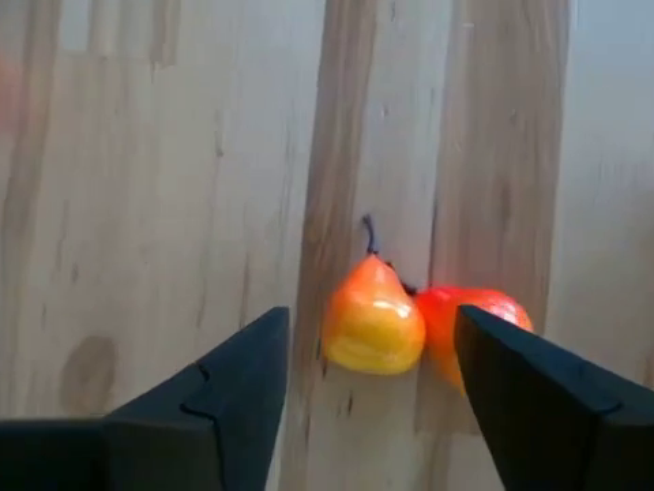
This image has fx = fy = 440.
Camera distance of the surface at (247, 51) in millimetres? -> 152
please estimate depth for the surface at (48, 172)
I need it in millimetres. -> 148
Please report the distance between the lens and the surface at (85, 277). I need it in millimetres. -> 147
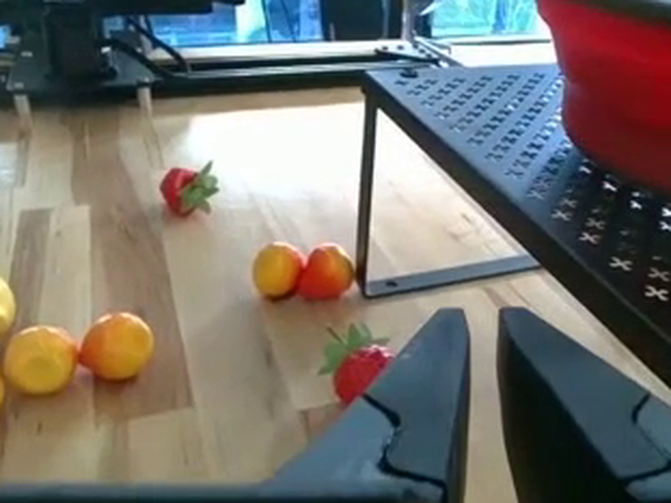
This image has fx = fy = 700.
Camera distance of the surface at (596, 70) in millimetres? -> 215
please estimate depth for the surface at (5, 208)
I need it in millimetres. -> 519
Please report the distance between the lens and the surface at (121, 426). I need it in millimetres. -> 334
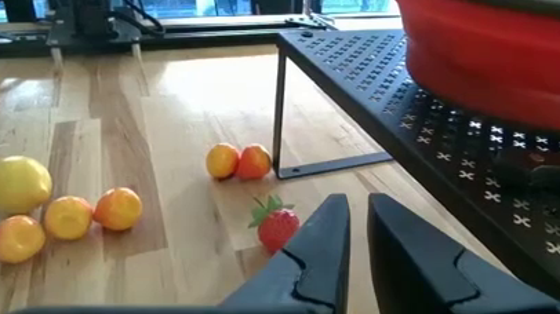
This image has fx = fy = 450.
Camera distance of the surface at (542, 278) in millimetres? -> 139
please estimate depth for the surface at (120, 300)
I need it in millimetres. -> 297
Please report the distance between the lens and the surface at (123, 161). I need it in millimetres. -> 439
